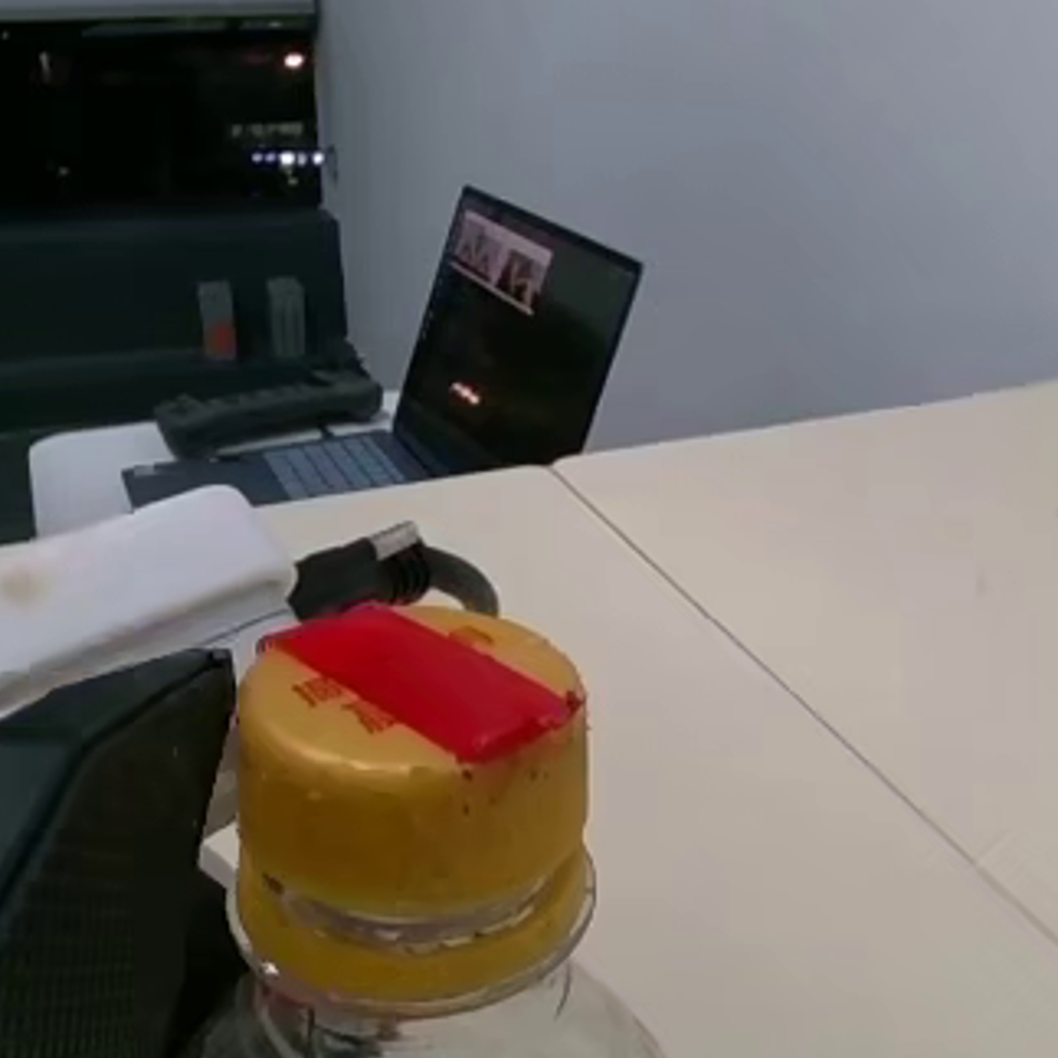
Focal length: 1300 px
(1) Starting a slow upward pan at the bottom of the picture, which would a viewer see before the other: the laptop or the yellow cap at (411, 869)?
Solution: the yellow cap
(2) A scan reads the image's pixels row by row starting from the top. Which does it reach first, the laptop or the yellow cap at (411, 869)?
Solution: the laptop
